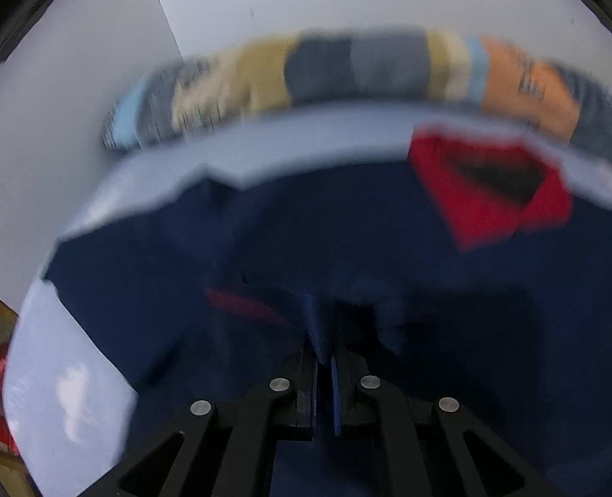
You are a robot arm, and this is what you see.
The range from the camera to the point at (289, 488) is 0.090 m.
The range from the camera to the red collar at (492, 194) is 0.180 m.
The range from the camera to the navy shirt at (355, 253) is 0.173 m.
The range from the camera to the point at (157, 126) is 0.443 m.
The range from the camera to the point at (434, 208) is 0.186 m.
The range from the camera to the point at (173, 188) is 0.350 m.
